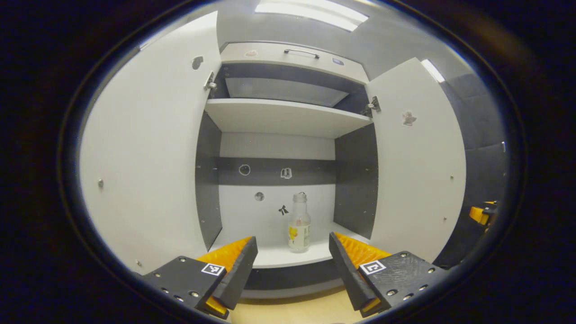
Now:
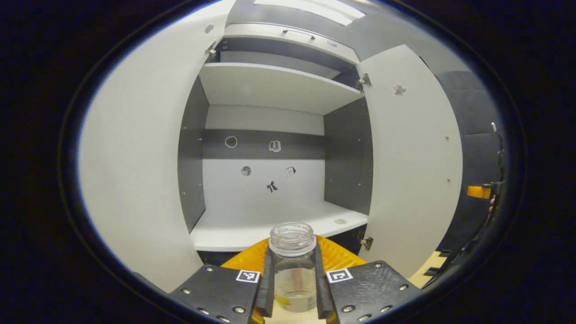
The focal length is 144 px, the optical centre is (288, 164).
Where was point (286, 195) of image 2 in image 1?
[297, 218]
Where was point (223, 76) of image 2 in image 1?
[230, 111]
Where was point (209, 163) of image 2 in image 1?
[225, 188]
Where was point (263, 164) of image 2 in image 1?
[275, 190]
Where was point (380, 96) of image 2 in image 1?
[389, 125]
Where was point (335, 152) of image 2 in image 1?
[345, 177]
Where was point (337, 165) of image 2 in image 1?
[347, 189]
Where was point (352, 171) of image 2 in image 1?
[359, 199]
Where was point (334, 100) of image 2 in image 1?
[343, 126]
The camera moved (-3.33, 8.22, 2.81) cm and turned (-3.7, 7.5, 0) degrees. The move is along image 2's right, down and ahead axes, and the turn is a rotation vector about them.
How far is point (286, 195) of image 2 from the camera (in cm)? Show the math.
Match in image 1: (297, 218)
Lens distortion: too large to triangulate
Depth by eye ≈ 56.7 cm
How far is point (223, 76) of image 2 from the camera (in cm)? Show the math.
Match in image 1: (230, 111)
Lens distortion: too large to triangulate
Depth by eye ≈ 29.8 cm
